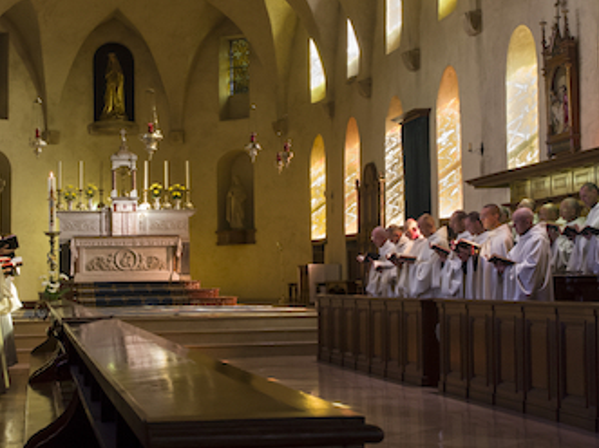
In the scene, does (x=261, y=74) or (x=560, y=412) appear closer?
(x=560, y=412)

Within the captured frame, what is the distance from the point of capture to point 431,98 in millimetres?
16444

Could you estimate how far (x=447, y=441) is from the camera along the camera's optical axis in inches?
232

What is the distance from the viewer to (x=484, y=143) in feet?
47.9

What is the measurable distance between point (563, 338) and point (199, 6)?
65.0ft

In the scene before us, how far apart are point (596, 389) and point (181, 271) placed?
13.5 metres

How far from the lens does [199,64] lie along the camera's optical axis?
25.7 metres

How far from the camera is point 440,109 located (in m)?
16.4

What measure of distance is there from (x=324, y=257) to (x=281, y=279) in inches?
102

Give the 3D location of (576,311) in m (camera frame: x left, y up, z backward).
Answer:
(-1.97, -0.62, -6.51)

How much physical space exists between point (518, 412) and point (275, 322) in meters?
7.00

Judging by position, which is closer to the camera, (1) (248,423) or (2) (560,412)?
(1) (248,423)

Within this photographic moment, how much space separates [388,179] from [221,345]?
22.0 feet

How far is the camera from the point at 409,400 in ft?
26.7

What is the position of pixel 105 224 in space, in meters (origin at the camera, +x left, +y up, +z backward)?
(4.11, -0.02, -19.23)

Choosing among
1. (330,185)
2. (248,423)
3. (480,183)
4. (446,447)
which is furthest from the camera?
(330,185)

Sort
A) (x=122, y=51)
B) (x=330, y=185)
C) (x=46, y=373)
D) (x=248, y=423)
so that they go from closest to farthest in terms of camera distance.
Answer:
(x=248, y=423) → (x=46, y=373) → (x=330, y=185) → (x=122, y=51)

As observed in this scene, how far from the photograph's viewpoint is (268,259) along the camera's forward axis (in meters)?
24.3

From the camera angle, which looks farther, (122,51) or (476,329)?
(122,51)

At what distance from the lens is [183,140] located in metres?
25.5

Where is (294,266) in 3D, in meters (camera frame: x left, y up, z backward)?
(0.14, -1.09, -23.39)

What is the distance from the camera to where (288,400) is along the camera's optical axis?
1.95 meters

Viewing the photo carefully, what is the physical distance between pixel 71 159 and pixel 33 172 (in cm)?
127
